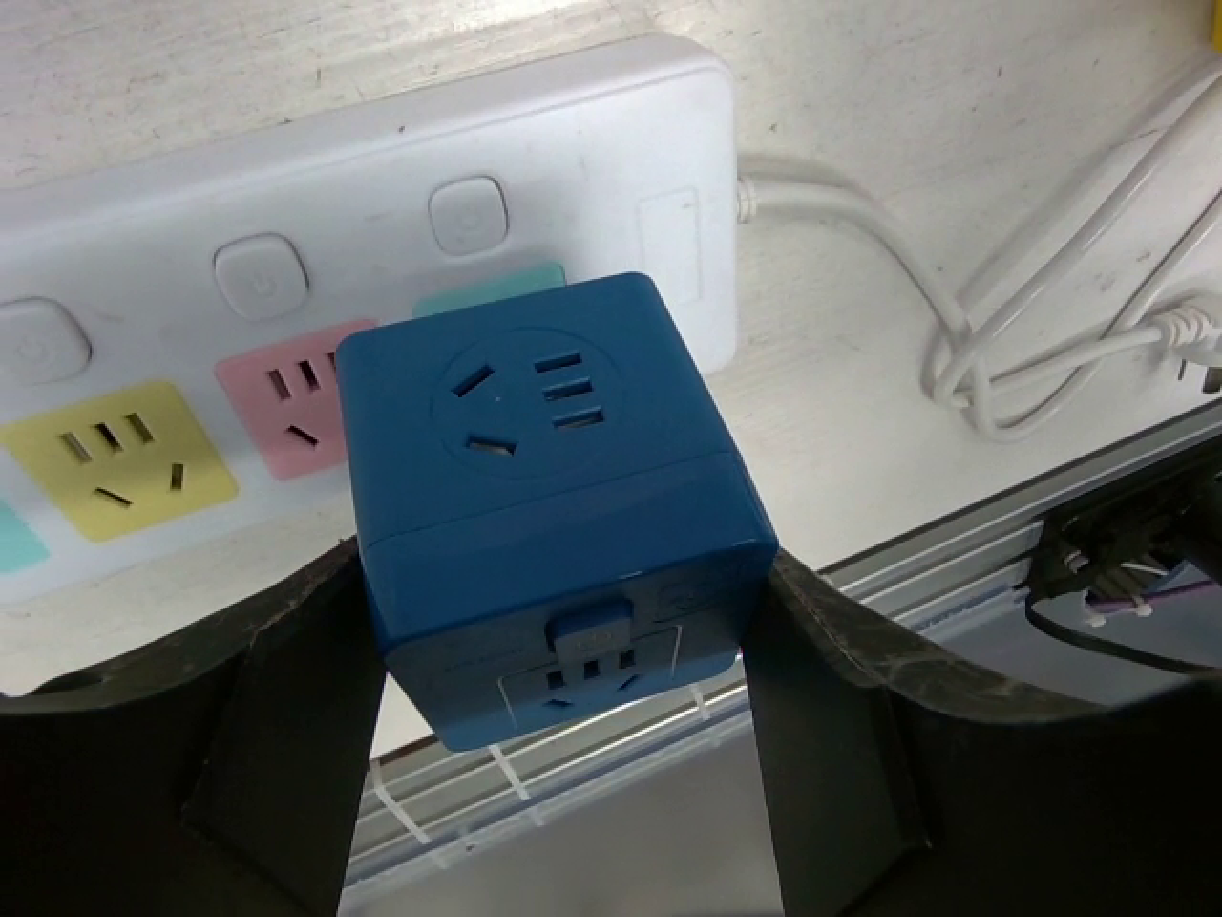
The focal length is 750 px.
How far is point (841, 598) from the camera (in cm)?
10.6
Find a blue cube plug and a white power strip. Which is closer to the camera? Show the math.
Blue cube plug: pixel (566, 535), depth ≈ 10.8 cm
White power strip: pixel (184, 291), depth ≈ 14.0 cm
Comparison: 10.8 < 14.0
Answer: blue cube plug
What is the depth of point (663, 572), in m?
0.106
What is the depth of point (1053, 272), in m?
0.255
